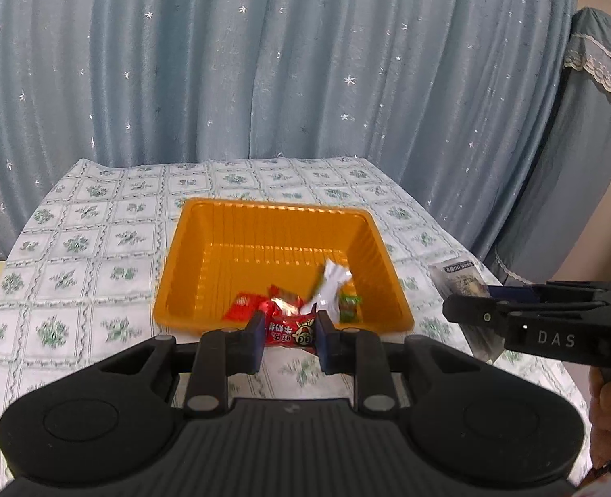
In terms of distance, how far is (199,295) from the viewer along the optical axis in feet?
1.194

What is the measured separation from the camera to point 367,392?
0.065m

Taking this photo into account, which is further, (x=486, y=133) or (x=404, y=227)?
(x=486, y=133)

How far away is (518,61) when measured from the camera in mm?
806

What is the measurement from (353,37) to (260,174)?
0.423 m

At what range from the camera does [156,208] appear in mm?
490

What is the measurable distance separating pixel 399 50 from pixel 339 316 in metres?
0.784

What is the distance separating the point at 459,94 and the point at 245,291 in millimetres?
866

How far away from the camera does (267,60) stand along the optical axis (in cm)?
58.2

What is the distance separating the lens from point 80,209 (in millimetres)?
444

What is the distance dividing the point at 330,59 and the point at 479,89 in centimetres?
63.2

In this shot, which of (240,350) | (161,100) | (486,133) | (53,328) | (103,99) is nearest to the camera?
(240,350)

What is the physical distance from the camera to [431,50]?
0.724 metres

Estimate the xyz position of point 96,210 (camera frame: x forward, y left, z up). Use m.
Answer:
(0.453, 0.381, 0.069)

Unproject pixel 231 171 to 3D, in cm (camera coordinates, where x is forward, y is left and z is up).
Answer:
(64.5, 16.4, 17.2)

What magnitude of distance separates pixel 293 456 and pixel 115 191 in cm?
62.5

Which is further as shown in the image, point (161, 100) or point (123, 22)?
point (161, 100)

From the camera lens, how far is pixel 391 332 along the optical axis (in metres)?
0.302

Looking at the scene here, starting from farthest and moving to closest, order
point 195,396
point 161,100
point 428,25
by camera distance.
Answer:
point 428,25 → point 161,100 → point 195,396

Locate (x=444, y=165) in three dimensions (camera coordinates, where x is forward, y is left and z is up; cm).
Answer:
(92.9, -48.0, 28.0)

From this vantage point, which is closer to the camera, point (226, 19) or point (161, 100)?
point (226, 19)

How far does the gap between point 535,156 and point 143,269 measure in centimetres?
147.0

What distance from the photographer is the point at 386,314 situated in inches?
13.58
